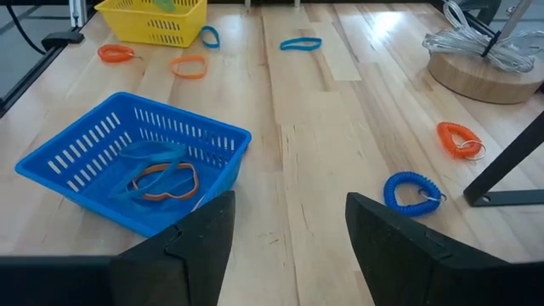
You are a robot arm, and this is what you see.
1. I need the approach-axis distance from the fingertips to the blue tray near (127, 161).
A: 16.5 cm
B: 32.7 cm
A
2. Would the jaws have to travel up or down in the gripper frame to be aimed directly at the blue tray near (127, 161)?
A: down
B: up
A
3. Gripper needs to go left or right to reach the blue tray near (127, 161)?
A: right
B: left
B
